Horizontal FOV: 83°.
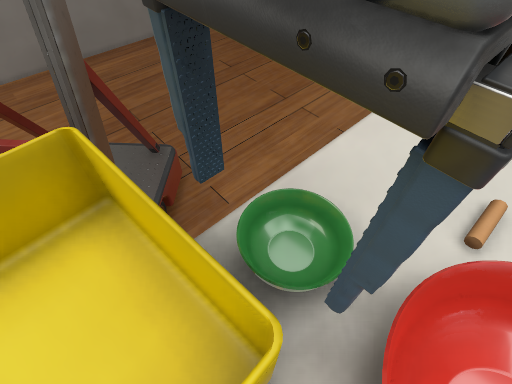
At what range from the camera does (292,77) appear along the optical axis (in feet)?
6.200

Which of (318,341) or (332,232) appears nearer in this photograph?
(318,341)

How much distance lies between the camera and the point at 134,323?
0.686ft

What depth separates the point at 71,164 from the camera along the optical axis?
0.236 m

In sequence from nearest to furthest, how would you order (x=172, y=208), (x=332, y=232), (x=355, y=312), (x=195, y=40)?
1. (x=195, y=40)
2. (x=355, y=312)
3. (x=332, y=232)
4. (x=172, y=208)

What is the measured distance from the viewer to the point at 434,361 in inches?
7.34

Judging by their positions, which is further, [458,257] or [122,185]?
[458,257]

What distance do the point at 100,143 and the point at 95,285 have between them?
594mm

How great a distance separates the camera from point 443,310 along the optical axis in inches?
7.68

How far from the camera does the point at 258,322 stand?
145 millimetres

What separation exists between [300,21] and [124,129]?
1667 mm

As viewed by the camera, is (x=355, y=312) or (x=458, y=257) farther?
(x=458, y=257)

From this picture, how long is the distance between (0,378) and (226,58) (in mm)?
2158

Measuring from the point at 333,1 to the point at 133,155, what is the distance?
1.194 meters

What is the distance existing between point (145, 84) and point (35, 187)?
1.824m

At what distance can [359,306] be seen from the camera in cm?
22.1

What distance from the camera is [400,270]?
0.240 metres

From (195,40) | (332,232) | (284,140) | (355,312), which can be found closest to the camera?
(195,40)

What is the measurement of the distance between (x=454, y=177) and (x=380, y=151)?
286 mm

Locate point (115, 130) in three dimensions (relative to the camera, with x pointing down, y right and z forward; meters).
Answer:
(-0.329, -0.753, 1.536)

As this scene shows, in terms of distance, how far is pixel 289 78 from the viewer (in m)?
1.882

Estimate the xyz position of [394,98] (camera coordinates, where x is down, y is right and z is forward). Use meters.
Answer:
(-0.019, 0.029, 0.059)

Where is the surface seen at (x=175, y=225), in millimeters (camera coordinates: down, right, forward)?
(19, -45, 161)
